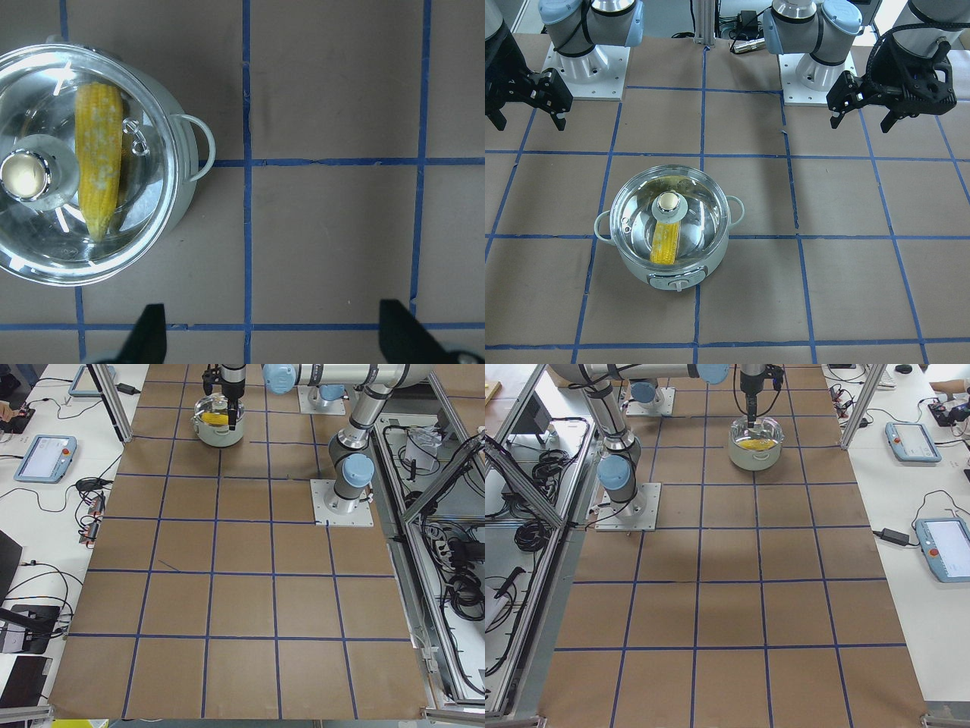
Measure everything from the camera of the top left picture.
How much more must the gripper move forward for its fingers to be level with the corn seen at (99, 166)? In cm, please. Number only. 23.8
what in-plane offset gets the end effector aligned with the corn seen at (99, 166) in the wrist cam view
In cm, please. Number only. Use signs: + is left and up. 17.3, 4.9
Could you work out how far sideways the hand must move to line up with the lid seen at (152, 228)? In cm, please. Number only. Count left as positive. 10.8
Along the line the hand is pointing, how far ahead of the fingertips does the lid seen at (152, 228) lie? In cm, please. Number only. 20.5
